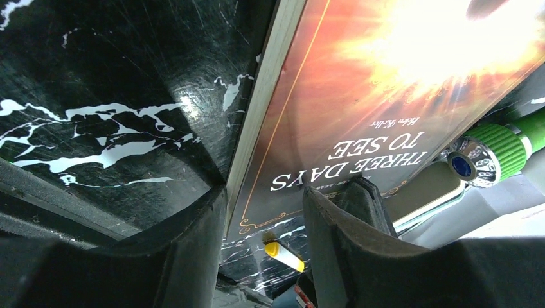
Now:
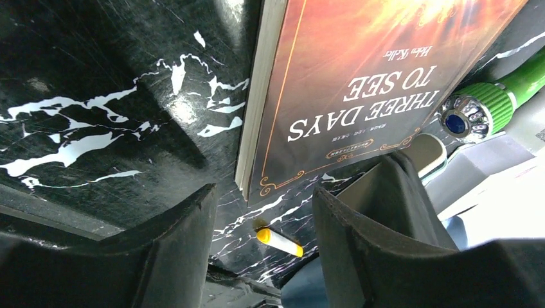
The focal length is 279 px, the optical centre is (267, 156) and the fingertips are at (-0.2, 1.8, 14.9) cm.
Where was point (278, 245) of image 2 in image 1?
[282, 258]
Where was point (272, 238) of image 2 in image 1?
[279, 251]
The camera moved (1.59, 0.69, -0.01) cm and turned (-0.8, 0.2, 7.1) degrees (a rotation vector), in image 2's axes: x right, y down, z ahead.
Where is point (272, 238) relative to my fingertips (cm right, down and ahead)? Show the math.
Same point in image 1: (279, 251)
Lens distortion: small
Corrected for the turn = (279, 251) rotated by (0.8, -0.2, -7.1) degrees = (289, 245)
Parallax in x = 289 - 272 = 17 px
Pixels from centre = 289 - 267 = 22 px
Depth = (focal length × move right - pixels from centre × move ahead) / parallax = (279 × 1.59 - 22 × (-0.01)) / 17 = (443.61 - (-0.22)) / 17 = 443.83 / 17 = 26.1 cm
Right of the camera = (x - centre x) × depth / focal length = (272 - 267) × 26.1 / 279 = 0.5 cm
Down from the camera = (y - centre y) × depth / focal length = (238 - 156) × 26.1 / 279 = 7.7 cm
From the fingertips = (right, down, depth) - fingertips = (0.5, 7.7, 26.1) - (-0.2, 1.8, 14.9) = (0.7, 5.9, 11.2) cm
Between the fingers? no
